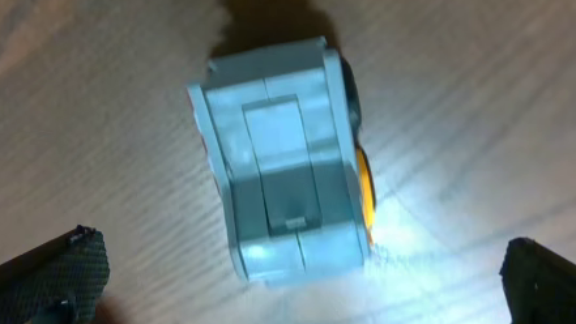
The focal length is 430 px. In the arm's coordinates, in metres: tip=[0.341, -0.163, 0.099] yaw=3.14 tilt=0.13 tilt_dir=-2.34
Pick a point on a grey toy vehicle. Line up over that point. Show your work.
Grey toy vehicle: pixel (276, 101)
Spot straight below the gripper: (288, 175)
Gap right in the image ~ -0.003 m
Gap up in the image ~ 0.024 m
Image right, in the arm's axes = (cos(yaw), sin(yaw)) = (cos(3.14), sin(3.14)) = (-1.000, 0.002)
Image up, in the arm's axes = (-sin(yaw), cos(yaw)) = (-0.002, -1.000)
Move = gap right * image right + gap up * image up = -0.003 * (-1.000, 0.002) + 0.024 * (-0.002, -1.000) = (0.003, -0.024) m
Goal = tip + move = (0.341, -0.163) + (0.003, -0.024) = (0.344, -0.187) m
Length of the move = sqrt(0.003**2 + (-0.024)**2) = 0.024 m
Already lined up (within 0.02 m)? 0.024 >= 0.02, so no
